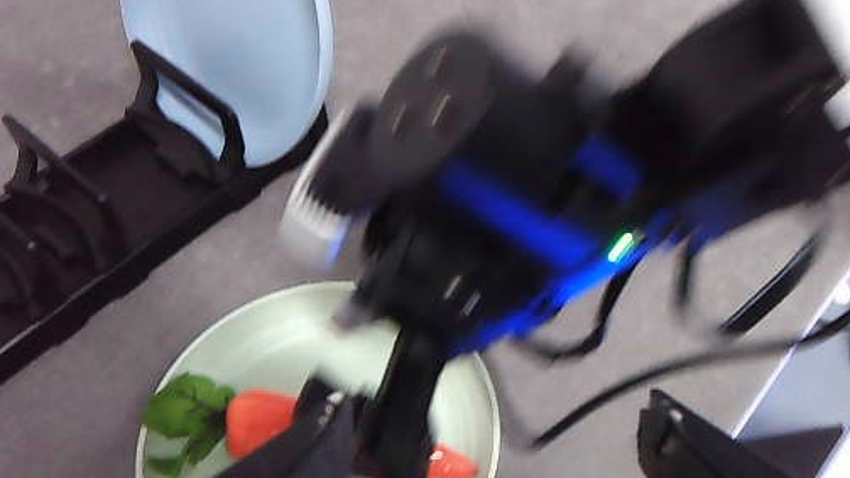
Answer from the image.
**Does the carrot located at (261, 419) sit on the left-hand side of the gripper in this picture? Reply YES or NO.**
YES.

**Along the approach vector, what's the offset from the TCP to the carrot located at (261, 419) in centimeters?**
25.8cm.

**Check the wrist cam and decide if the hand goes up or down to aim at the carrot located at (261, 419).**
Down.

